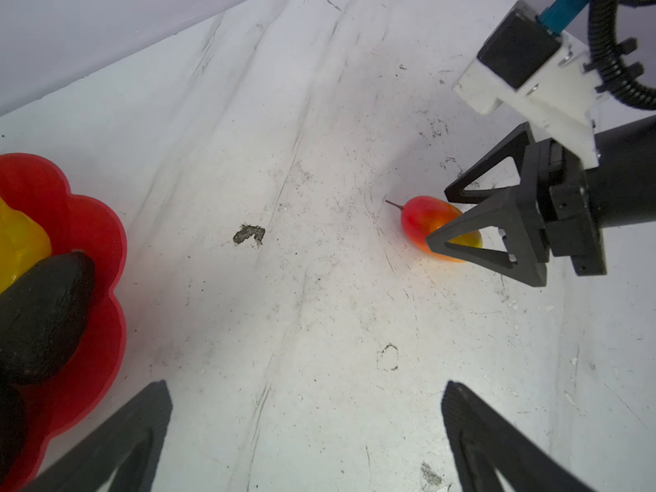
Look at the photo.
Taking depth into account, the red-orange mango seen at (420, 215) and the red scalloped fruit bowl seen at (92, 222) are 28.2 centimetres apart.
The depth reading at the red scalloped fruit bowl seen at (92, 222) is 21.4 centimetres.
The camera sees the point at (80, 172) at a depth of 26.7 centimetres.
